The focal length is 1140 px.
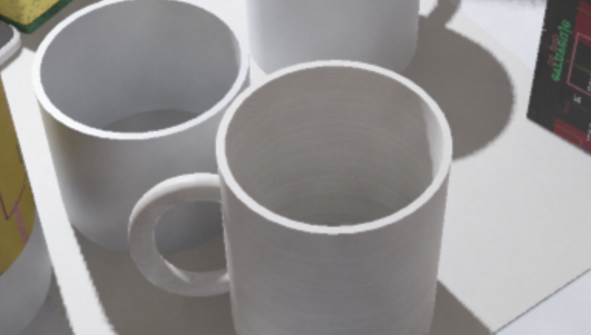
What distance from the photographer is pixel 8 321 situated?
0.485 metres

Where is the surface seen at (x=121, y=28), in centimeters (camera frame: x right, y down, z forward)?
(-8.0, -6.4, 53.2)

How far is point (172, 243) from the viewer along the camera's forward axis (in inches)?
20.31

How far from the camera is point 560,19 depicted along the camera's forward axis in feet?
1.689

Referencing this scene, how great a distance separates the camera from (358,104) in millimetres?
466

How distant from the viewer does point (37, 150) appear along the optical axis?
22.23 inches

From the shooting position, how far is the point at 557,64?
1.750ft

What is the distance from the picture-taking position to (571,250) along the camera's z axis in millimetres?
516

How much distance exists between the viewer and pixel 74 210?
20.46 inches

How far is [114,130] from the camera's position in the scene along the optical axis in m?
0.567
